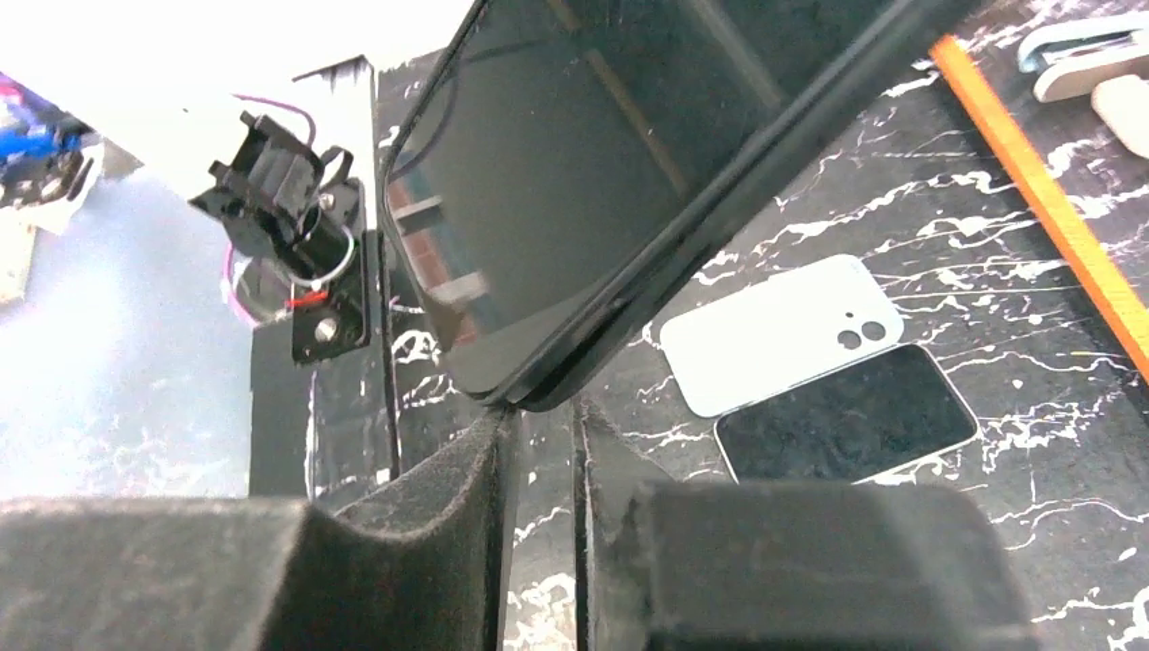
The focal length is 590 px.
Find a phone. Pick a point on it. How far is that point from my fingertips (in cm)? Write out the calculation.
Where the fingertips would meet: at (544, 401), depth ≈ 14.9 cm
Phone: at (875, 417), depth ≈ 36.8 cm
Forward = object depth - fingertip depth = 36.8 - 14.9 = 21.9 cm
Right of the fingertips ≈ 19.7 cm
Down from the fingertips ≈ 3.6 cm
Total distance = √(forward² + right² + down²) = √(21.9² + 19.7² + 3.6²) = 29.7 cm
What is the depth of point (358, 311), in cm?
50.6
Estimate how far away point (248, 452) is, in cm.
46.9
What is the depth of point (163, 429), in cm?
50.2
